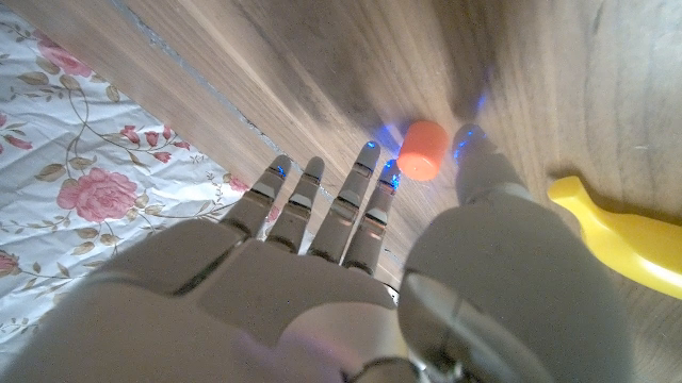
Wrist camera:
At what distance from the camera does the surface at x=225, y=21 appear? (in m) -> 0.154 meters
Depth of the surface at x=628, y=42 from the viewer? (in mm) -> 80 millimeters
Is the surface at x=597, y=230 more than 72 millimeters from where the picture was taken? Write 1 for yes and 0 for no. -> 1
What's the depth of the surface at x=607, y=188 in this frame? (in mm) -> 129 millimeters
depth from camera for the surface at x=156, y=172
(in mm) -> 415 millimeters
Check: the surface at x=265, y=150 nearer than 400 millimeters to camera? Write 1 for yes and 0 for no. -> 1
